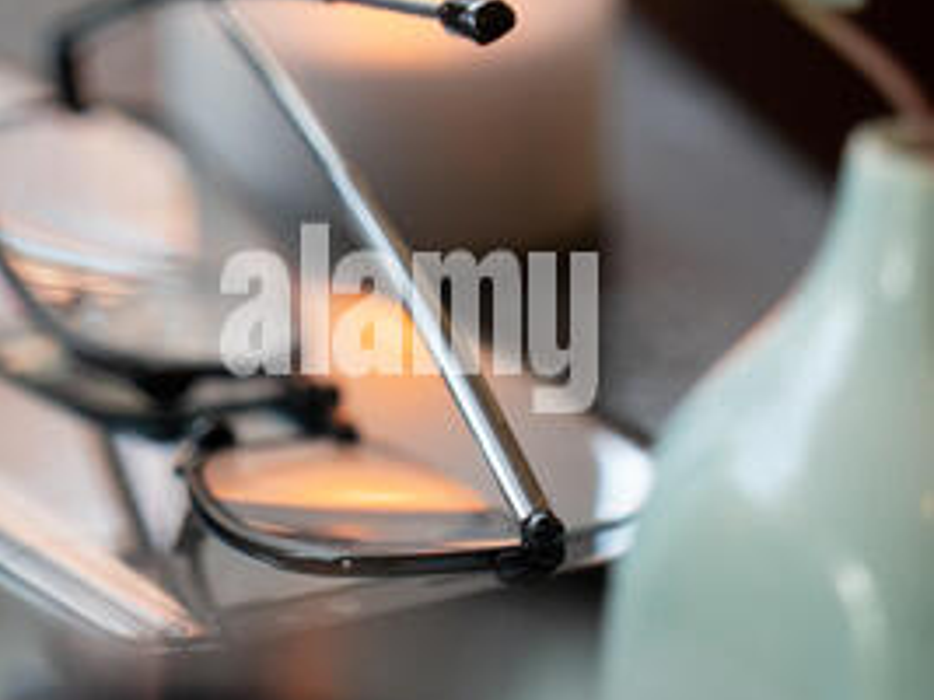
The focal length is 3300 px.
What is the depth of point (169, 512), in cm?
45.0
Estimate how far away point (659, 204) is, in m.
0.618
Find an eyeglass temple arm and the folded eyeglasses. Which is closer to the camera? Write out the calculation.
Eyeglass temple arm: pixel (358, 215), depth ≈ 46.2 cm
Folded eyeglasses: pixel (166, 302), depth ≈ 51.5 cm
Compare the depths: 46.2 < 51.5
Closer to the camera: eyeglass temple arm
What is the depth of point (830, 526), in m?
0.376
